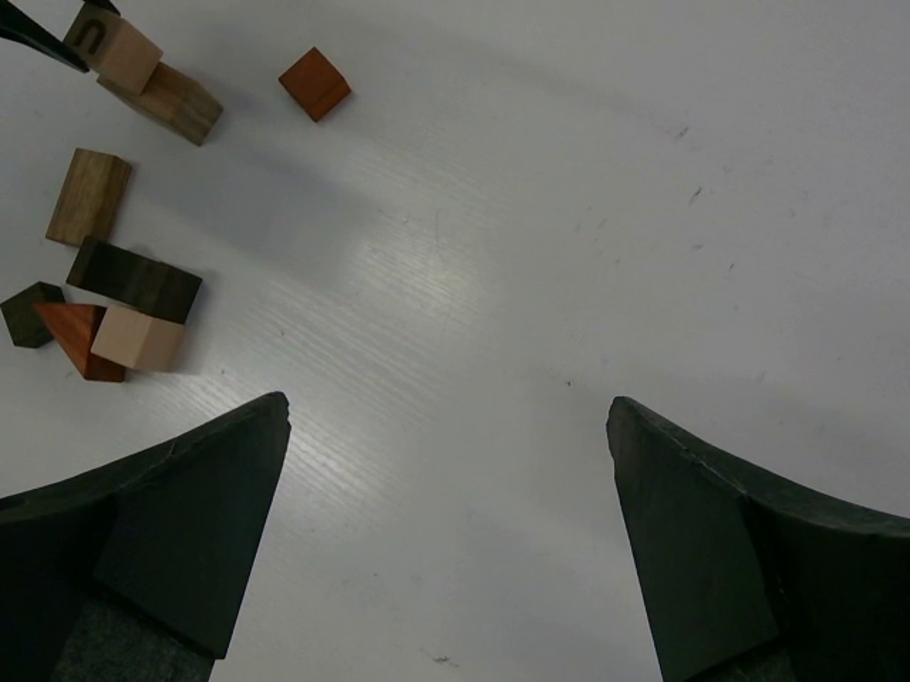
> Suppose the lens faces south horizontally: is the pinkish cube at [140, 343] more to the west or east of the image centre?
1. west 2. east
2
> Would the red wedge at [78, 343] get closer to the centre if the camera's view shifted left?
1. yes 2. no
1
